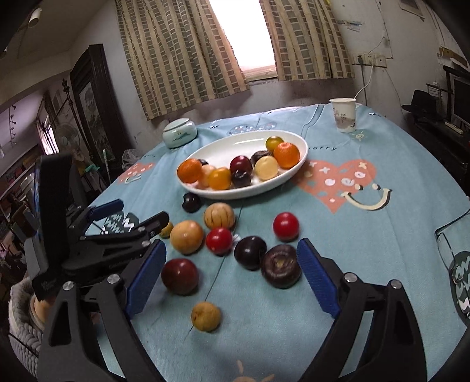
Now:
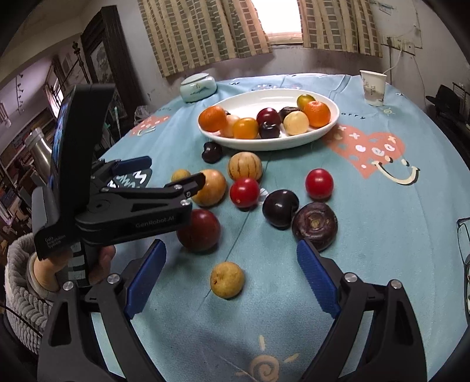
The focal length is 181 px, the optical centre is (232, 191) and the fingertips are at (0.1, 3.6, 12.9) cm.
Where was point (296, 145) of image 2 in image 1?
[267, 190]
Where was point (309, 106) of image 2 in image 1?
[278, 149]
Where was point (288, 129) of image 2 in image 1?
[259, 175]
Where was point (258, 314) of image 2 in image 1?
[235, 343]
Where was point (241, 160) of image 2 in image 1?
[213, 212]
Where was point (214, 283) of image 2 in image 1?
[194, 319]
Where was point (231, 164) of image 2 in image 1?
[206, 216]
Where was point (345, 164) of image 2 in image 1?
[313, 201]
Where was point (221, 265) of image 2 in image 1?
[199, 304]
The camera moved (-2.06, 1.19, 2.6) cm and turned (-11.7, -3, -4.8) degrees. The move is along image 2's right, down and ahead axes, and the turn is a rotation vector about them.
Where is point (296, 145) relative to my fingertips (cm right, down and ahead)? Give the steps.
In image 1: (267, 190)
Lens distortion: too large to triangulate
Depth ≈ 22.3 cm
Right of the camera ≈ 8.4 cm
Down from the camera ≈ -6.2 cm
From the fingertips = (right, down, depth) - fingertips = (8.4, -6.2, 22.3) - (0.1, 3.6, 12.9) = (8.3, -9.8, 9.4) cm
Between the fingers? no
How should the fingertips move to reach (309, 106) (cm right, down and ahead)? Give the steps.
In image 1: (278, 149)
Lens distortion: too large to triangulate
Depth ≈ 24.7 cm
Right of the camera ≈ 12.2 cm
Down from the camera ≈ -13.6 cm
From the fingertips = (right, down, depth) - fingertips = (12.2, -13.6, 24.7) - (0.1, 3.6, 12.9) = (12.1, -17.2, 11.8) cm
Between the fingers? no
